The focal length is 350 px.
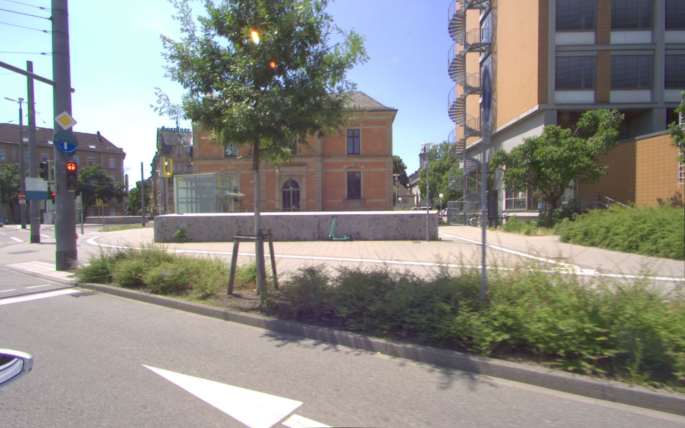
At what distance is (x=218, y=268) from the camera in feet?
25.7

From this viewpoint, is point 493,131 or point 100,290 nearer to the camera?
point 493,131

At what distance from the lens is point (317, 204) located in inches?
1342

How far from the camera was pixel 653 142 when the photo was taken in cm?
1879

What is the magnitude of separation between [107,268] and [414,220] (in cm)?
1176

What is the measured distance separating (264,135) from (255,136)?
0.19 metres

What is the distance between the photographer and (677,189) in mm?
17589

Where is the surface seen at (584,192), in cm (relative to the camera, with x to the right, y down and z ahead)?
(1634, -183, 2374)

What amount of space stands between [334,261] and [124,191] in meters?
81.6

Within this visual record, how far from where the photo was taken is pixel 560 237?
15.2 metres

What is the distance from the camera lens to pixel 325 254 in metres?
11.9

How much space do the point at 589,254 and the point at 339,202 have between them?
25000 millimetres

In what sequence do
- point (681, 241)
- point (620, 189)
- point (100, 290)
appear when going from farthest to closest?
point (620, 189)
point (681, 241)
point (100, 290)

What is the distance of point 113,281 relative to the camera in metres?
8.15

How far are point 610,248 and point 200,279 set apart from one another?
1311cm

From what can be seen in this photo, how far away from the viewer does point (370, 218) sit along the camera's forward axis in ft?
53.7

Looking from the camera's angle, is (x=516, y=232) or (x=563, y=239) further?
(x=516, y=232)

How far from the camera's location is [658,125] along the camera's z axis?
22.0 metres

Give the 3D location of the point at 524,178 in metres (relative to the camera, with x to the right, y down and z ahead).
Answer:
(10.87, -2.42, 21.02)

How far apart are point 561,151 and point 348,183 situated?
65.3 ft

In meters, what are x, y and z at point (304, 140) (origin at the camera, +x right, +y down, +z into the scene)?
(-0.69, -1.38, 6.30)

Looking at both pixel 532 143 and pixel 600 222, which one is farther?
pixel 532 143

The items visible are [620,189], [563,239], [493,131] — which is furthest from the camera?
[620,189]
